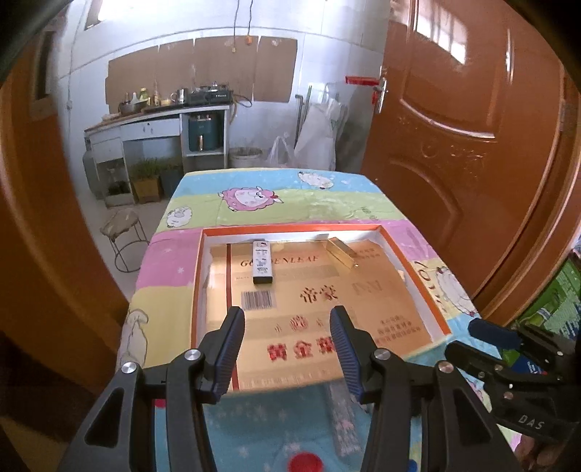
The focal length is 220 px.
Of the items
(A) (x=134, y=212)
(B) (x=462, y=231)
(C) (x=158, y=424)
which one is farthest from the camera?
(A) (x=134, y=212)

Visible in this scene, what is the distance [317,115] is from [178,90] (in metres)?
1.224

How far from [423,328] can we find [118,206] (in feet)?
7.124

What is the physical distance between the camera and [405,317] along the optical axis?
26.4 centimetres

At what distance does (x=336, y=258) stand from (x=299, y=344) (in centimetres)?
15.1

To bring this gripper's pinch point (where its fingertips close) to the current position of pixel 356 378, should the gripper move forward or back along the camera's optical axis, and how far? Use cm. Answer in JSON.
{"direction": "back", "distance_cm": 6.1}

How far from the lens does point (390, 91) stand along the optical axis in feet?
2.332

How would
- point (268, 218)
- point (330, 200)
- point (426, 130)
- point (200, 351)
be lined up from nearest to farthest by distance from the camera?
point (200, 351), point (268, 218), point (330, 200), point (426, 130)

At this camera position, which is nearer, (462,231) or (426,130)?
(462,231)

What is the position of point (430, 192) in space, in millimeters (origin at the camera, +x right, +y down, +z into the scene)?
(497, -215, 647)

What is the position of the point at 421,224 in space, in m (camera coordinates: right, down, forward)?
(0.490, -0.108, 0.715)

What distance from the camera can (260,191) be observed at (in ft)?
1.594

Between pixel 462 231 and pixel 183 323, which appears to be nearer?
pixel 183 323

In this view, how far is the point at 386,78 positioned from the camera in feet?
2.305

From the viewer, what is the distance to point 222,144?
1.507 m

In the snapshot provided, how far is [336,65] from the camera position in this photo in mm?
1478

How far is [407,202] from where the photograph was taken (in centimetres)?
77.6

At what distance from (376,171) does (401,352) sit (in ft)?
3.031

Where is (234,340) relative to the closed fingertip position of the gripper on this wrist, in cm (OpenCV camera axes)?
(-2.6, 0.7, -3.1)

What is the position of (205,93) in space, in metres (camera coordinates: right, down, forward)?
(-0.557, -1.069, 1.130)

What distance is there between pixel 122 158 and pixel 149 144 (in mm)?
280

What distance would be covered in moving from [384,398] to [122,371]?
0.317 feet

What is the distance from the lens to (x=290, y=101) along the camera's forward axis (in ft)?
5.508

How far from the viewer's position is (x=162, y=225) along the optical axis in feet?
1.179

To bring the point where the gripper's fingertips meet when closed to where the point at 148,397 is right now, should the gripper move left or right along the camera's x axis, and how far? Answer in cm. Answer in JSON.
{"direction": "left", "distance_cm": 5.6}

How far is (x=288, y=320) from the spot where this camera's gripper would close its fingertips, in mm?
126

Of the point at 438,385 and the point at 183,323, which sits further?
the point at 183,323
